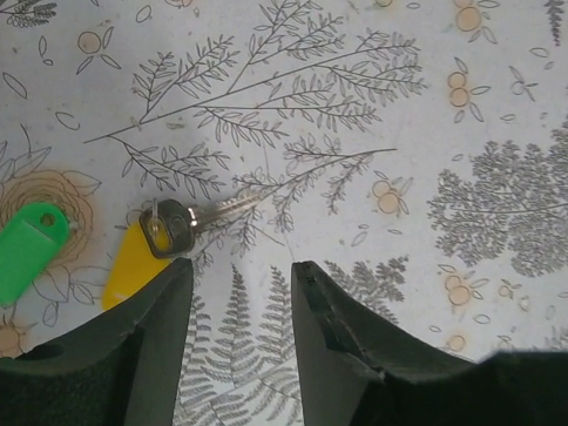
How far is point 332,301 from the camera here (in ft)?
0.346

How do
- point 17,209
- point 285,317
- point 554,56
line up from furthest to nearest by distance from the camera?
point 554,56 → point 285,317 → point 17,209

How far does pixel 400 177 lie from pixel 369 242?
0.111 ft

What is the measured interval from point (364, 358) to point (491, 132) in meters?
0.188

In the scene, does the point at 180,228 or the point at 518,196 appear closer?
the point at 180,228

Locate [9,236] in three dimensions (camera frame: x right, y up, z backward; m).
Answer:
(-0.112, -0.010, -0.178)

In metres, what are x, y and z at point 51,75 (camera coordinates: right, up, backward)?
(-0.096, 0.057, -0.181)

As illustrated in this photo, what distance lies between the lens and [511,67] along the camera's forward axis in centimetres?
22.7

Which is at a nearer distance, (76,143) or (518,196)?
(76,143)

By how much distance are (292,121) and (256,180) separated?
0.101 ft

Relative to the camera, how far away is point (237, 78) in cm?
19.8

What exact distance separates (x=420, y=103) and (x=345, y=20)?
0.052 metres

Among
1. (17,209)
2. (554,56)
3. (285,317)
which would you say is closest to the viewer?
(17,209)

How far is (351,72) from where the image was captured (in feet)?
0.687

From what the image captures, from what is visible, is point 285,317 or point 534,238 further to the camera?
point 534,238

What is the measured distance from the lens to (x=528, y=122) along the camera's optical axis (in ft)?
0.758

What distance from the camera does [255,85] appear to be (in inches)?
7.88

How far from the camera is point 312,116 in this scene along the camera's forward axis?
8.15 inches

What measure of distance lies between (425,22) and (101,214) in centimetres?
17.1

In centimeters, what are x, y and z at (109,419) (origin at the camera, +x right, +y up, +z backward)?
(-2.4, -2.9, -6.1)

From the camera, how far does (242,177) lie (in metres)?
0.202

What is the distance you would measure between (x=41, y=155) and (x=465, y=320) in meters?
0.211

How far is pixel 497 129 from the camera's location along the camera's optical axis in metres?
0.227
